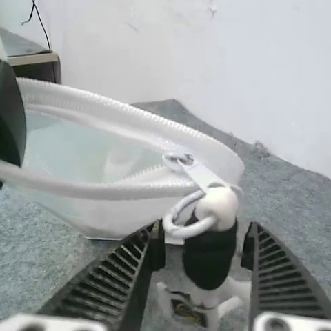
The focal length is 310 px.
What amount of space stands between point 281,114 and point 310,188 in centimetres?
11.5

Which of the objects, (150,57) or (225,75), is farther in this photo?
(150,57)

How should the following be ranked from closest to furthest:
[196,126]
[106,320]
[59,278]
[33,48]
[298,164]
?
[106,320] < [59,278] < [298,164] < [196,126] < [33,48]

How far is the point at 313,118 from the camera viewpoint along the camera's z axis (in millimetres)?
386

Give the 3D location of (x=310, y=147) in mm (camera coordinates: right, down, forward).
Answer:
(191, -24, 399)

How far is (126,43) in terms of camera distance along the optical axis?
0.701 meters

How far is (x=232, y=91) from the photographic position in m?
0.486

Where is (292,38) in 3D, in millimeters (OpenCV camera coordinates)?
(161, -161, 384)

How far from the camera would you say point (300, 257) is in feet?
0.915

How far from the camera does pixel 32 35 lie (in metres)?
1.230

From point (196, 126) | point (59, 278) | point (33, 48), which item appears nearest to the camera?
point (59, 278)

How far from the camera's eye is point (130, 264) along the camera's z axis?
0.335ft

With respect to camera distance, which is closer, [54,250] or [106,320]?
[106,320]

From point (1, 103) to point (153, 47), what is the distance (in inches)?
21.40

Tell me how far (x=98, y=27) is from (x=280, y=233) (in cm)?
69.6

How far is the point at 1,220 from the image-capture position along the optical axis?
1.069ft

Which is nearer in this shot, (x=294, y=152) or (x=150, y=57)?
(x=294, y=152)

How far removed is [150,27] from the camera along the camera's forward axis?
613 millimetres

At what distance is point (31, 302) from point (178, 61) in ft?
1.499

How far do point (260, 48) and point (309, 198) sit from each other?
21.8 cm

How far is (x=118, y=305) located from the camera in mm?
85

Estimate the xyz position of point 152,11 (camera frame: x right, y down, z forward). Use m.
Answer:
(-0.025, -0.293, 0.598)

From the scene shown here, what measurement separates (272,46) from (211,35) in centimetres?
11.8
